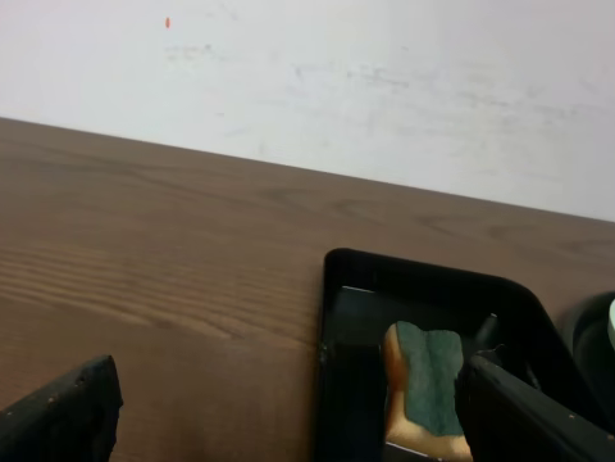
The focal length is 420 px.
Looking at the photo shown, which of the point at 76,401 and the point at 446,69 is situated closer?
the point at 76,401

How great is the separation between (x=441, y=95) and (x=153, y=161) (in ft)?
1.292

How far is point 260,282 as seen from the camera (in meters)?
0.373

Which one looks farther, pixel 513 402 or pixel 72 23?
pixel 72 23

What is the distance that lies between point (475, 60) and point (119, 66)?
0.469 meters

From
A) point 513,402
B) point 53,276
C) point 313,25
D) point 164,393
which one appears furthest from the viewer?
point 313,25

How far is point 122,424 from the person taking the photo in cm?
24.0

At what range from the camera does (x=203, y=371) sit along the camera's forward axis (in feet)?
0.929

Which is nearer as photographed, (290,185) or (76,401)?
(76,401)

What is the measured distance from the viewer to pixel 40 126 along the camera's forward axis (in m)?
0.581

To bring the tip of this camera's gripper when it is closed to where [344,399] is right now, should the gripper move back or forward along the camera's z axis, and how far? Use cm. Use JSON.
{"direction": "forward", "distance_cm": 18.6}

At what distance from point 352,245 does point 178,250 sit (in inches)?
7.17

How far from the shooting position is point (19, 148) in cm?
51.4

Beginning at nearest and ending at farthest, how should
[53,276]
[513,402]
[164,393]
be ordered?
[513,402] → [164,393] → [53,276]

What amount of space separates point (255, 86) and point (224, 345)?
0.377 meters

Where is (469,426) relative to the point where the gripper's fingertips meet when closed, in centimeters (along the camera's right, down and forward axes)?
(4.0, 0.8, -0.4)

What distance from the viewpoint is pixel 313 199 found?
52.9 centimetres

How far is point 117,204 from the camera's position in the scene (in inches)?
17.41

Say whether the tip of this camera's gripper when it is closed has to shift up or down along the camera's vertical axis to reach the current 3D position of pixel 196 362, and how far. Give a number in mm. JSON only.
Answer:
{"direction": "down", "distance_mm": 58}

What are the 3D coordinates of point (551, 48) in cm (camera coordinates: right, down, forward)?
(30.6, -22.9, 53.2)

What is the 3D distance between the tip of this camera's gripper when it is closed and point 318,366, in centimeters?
19.9

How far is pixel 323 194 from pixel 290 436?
1.128 feet

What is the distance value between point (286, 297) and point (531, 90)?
0.441m

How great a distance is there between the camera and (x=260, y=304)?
13.78 inches

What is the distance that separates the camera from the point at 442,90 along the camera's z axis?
21.99 inches

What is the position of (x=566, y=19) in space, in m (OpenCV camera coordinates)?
(0.314, -0.256, 0.515)

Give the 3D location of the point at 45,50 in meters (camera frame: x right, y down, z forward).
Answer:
(-0.354, -0.243, 0.542)
